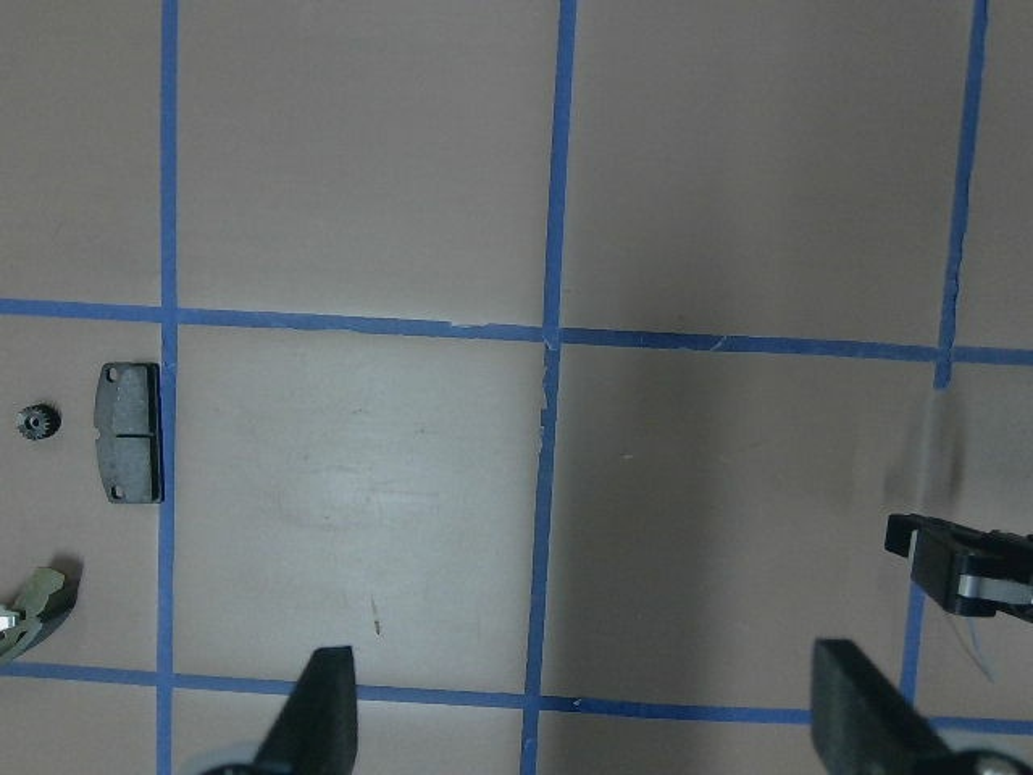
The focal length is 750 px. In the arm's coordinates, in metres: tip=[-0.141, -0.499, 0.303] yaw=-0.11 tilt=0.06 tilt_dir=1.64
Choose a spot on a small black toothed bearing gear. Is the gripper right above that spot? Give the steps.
Small black toothed bearing gear: at (37, 420)
Going straight down, the gripper lands at: (550, 456)
Error right in the image ~ -0.321 m
Error up in the image ~ 0.029 m
Image right, in the arm's axes = (cos(yaw), sin(yaw)) = (cos(-0.11), sin(-0.11)) = (0.994, -0.110)
Image up, in the arm's axes = (-sin(yaw), cos(yaw)) = (0.110, 0.994)
Move = error right * image right + error up * image up = -0.321 * (0.994, -0.110) + 0.029 * (0.110, 0.994) = (-0.316, 0.064) m
New position = tip + move = (-0.141, -0.499) + (-0.316, 0.064) = (-0.457, -0.435) m
Distance to move = sqrt((-0.316)**2 + 0.064**2) = 0.322 m
Lined up (within 0.02 m)? 0.322 >= 0.02, so no
